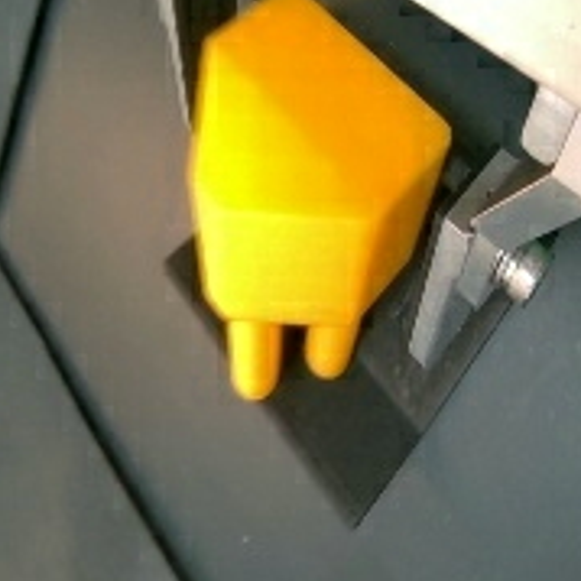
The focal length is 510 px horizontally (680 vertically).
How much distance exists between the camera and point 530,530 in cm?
19.2

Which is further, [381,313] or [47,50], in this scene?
[47,50]

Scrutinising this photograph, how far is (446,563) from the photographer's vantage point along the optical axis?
0.690ft

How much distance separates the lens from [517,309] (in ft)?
0.621

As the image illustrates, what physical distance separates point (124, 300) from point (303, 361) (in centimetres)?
13.4

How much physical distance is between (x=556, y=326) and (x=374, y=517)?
9.8 centimetres

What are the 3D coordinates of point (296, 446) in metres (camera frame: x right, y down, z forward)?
(0.003, 0.046, 0.200)

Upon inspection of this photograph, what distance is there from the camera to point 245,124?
0.420 ft

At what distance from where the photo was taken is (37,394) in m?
0.318

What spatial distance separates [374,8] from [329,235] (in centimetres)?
11.9

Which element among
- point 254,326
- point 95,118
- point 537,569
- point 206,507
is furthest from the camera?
point 95,118

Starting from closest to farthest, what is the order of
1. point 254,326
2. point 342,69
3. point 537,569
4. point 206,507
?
point 342,69, point 254,326, point 537,569, point 206,507

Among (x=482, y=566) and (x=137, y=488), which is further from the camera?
(x=137, y=488)

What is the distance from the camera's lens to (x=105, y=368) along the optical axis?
0.311 metres

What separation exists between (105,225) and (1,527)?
14.5cm

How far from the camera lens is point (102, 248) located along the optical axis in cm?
30.4

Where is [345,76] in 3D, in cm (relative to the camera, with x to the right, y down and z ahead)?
(1.5, -4.3, 13.7)

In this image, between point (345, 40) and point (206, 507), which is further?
point (206, 507)

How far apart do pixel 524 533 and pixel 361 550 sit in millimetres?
71

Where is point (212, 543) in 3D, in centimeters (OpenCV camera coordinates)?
(-4.3, 10.5, 27.7)

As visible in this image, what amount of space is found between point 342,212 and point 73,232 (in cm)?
24.7

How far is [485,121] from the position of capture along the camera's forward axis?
191 millimetres

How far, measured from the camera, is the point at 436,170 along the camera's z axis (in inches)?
5.19
